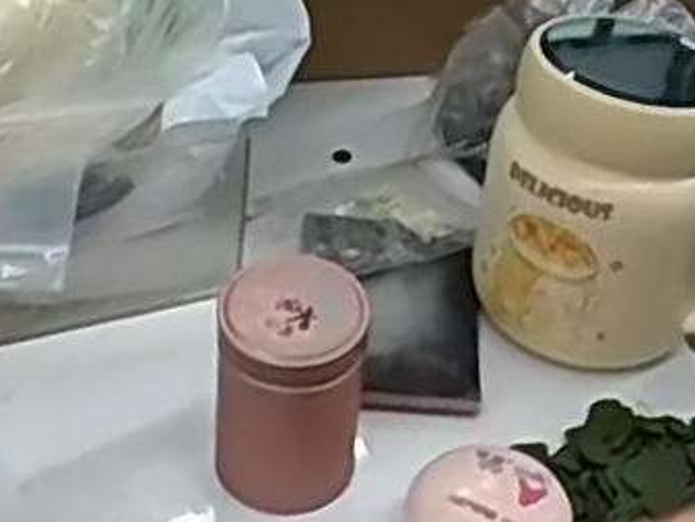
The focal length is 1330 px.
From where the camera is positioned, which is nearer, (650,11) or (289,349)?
(289,349)

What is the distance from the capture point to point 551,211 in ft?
1.442

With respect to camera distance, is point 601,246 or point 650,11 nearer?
point 601,246

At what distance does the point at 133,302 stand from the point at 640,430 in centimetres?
18.3

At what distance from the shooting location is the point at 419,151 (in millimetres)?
579

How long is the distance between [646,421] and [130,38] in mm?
217

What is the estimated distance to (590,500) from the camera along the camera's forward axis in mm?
421

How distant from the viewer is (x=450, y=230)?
526 millimetres

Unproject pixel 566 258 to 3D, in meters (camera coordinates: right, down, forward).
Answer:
(0.074, -0.001, 0.447)

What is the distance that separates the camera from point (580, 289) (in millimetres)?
451

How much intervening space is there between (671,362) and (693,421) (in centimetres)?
3.6

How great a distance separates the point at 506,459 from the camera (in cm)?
41.3

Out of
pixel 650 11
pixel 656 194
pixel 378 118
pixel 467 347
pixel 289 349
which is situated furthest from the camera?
pixel 378 118

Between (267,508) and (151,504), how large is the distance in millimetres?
36

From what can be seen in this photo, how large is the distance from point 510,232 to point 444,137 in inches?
5.36

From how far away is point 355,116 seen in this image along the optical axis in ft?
2.044

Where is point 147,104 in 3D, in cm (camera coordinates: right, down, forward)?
(-6.4, -5.0, 42.5)

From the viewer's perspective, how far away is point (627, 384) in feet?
1.581

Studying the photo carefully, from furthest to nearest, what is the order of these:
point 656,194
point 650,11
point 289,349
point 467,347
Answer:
point 650,11 → point 467,347 → point 656,194 → point 289,349

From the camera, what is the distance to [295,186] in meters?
0.546

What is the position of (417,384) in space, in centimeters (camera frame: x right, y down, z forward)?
(2.4, 4.2, 45.6)

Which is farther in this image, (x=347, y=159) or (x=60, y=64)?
(x=347, y=159)
